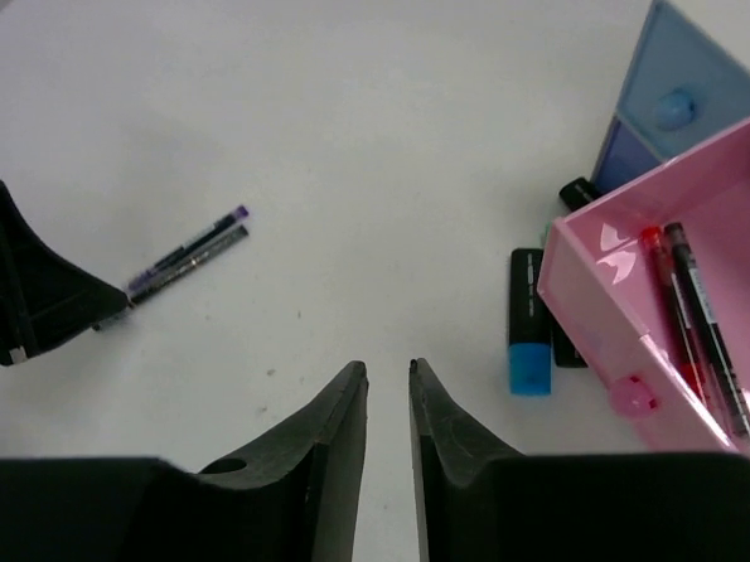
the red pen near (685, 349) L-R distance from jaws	Right by 14 centimeters
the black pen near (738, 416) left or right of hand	Right
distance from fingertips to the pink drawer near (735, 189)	23 centimeters
